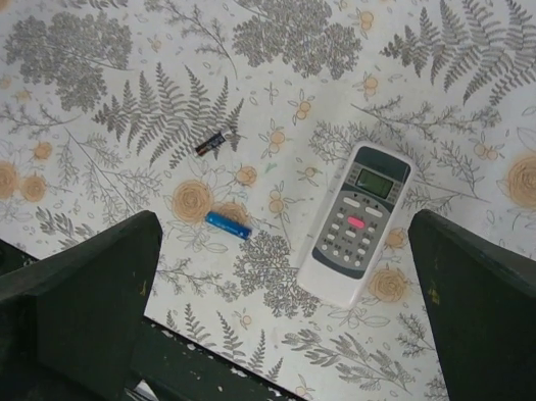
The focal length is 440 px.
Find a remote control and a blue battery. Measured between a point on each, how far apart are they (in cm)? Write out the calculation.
Remote control: pixel (353, 227), depth ≈ 35.6 cm
Blue battery: pixel (224, 222), depth ≈ 39.0 cm
Offset in the image plane ≈ 10.9 cm
Depth offset = 39.0 - 35.6 = 3.4 cm
Total distance = sqrt(offset in the image plane^2 + depth offset^2) = sqrt(10.9^2 + 3.4^2) = 11.4 cm
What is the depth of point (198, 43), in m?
0.42
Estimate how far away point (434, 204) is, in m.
0.36
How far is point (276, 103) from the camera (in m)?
0.40
